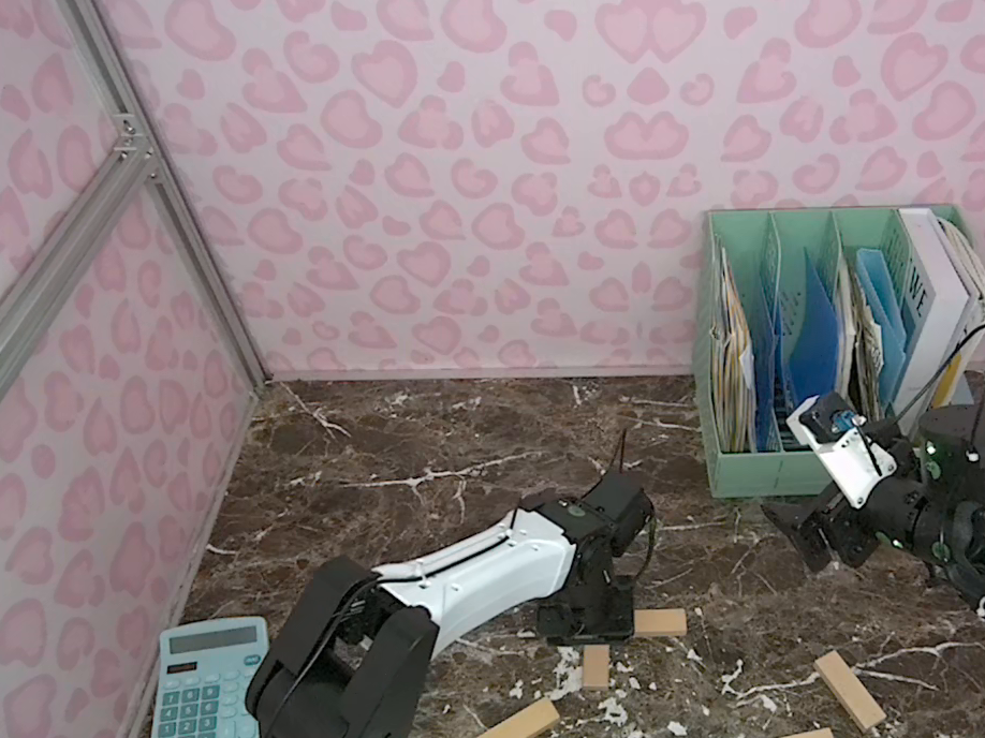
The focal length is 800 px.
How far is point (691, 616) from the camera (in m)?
0.974
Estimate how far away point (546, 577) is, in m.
0.647
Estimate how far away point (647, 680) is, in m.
0.924
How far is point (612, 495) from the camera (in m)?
0.765
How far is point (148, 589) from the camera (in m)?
1.005
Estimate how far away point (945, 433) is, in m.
0.563
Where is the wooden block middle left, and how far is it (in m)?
(509, 734), 0.879 m
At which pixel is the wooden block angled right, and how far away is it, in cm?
(859, 700), 89.2 cm
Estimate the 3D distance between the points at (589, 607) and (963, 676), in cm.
46.5
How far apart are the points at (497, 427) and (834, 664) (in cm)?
56.2
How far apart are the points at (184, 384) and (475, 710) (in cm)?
59.6
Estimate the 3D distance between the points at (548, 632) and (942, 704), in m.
0.456
